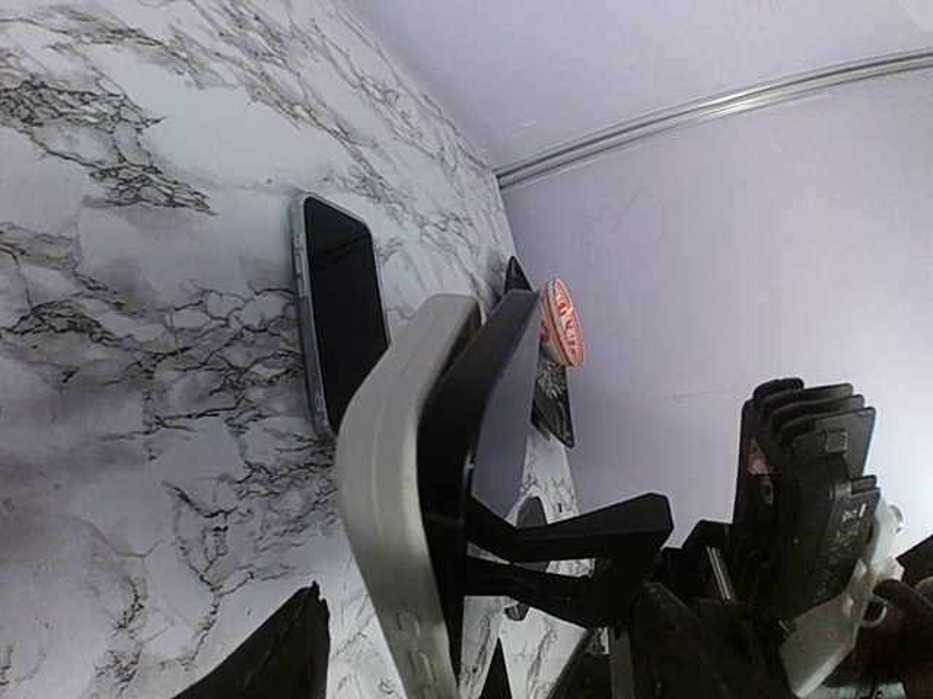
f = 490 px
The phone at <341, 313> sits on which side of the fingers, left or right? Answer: Left.
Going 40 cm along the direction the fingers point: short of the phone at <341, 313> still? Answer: No.
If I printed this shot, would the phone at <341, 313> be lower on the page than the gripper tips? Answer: No.
